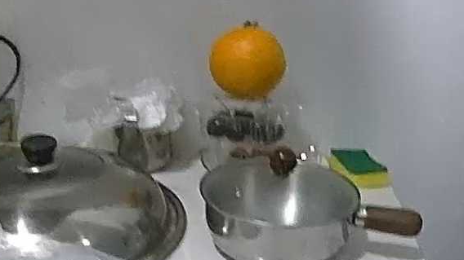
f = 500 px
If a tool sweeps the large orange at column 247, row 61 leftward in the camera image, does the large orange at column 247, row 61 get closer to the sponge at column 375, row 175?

no

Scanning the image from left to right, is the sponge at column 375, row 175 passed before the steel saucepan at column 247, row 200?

no

